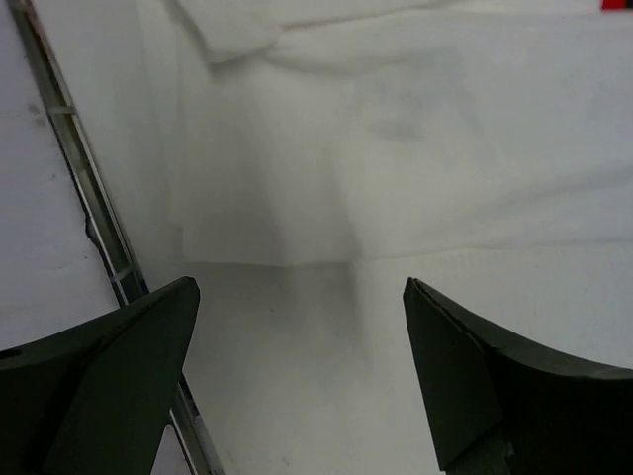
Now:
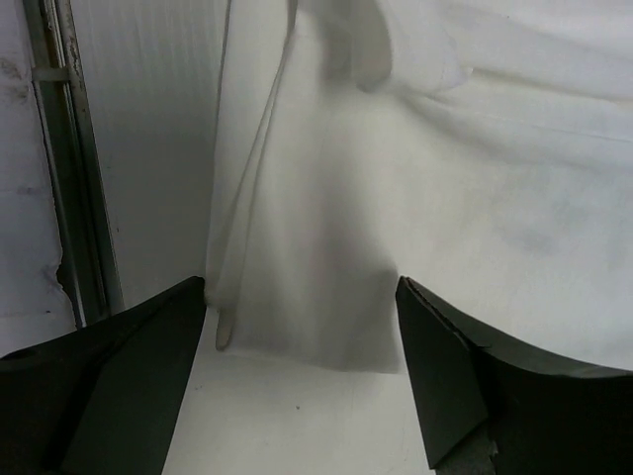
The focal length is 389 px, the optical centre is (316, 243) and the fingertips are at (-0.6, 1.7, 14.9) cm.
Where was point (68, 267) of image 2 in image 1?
[89, 221]
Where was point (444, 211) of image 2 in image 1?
[321, 126]
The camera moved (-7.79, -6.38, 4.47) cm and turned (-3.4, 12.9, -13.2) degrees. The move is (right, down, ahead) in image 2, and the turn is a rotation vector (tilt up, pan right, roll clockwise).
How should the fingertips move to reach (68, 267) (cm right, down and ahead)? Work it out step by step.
Same point in image 1: (89, 221)
Lens distortion: small
Without the rotation = (89, 221) rotated by (3.4, -12.9, 13.2) degrees = (-34, 119)
Shift in y = 119 - 267 = -148 px
Pixels from centre = 119 - 243 = -124 px
Depth = (focal length * move down - pixels from centre * move ahead) / shift = (389 * (-6.38) - (-124) * 4.47) / (-148) = (-2481.82 - (-554.28)) / (-148) = -1927.54 / (-148) = 13.0 cm
Right of the camera = (x - centre x) * depth / focal length = (68 - 316) * 13.0 / 389 = -8.3 cm
Down from the camera = (y - centre y) * depth / focal length = (267 - 243) * 13.0 / 389 = 0.8 cm
From the fingertips = (right, down, depth) - fingertips = (-8.3, 0.8, 13.0) - (-0.6, 1.7, 14.9) = (-7.7, -0.9, -1.9) cm
Between the fingers? no
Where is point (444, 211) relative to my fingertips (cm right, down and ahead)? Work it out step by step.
Same point in image 1: (321, 126)
Lens distortion: small
Without the rotation = (321, 126) rotated by (3.4, -12.9, 13.2) degrees = (263, 93)
Shift in x = 263 - 444 = -181 px
Pixels from centre = 263 - 316 = -53 px
Depth = (focal length * move right - pixels from centre * move ahead) / shift = (389 * (-7.79) - (-53) * 4.47) / (-181) = (-3030.31 - (-236.91)) / (-181) = -2793.4 / (-181) = 15.4 cm
Right of the camera = (x - centre x) * depth / focal length = (444 - 316) * 15.4 / 389 = 5.1 cm
Down from the camera = (y - centre y) * depth / focal length = (211 - 243) * 15.4 / 389 = -1.3 cm
From the fingertips = (right, down, depth) - fingertips = (5.1, -1.3, 15.4) - (-0.6, 1.7, 14.9) = (5.7, -3.0, 0.5) cm
Between the fingers? no
